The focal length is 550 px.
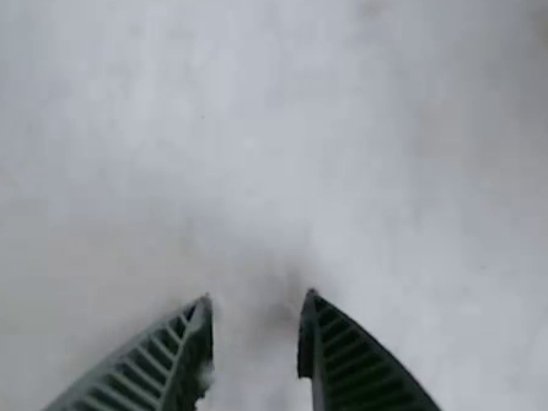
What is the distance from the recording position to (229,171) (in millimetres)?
137

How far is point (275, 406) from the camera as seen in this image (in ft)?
0.459

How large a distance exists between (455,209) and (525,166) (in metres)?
0.018

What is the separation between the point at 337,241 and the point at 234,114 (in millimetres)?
40

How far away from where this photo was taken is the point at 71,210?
0.142 meters

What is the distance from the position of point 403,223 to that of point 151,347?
6.5 centimetres

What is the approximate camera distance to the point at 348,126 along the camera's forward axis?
0.436 ft

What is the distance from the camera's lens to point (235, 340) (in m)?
0.140

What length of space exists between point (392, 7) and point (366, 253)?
0.057 metres

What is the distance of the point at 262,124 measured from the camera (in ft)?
0.442

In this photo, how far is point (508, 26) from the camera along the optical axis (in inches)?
5.01

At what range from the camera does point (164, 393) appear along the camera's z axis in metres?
0.097

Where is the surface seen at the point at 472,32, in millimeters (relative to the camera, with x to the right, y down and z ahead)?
(44, -39, 128)

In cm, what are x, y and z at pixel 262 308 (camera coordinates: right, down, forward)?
(-0.3, 2.6, 13.8)

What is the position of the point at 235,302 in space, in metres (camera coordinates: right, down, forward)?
(-0.010, 0.025, 0.139)

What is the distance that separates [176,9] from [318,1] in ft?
0.112

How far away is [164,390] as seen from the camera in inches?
3.83

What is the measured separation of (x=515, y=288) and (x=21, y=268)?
0.406ft

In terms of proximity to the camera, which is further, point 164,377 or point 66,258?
point 66,258
